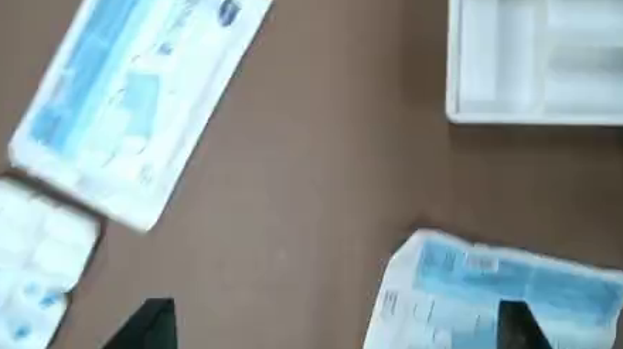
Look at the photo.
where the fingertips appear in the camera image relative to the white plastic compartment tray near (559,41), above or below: below
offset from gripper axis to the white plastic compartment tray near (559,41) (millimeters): 182 to the right, 88 up
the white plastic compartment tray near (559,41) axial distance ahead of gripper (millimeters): 379
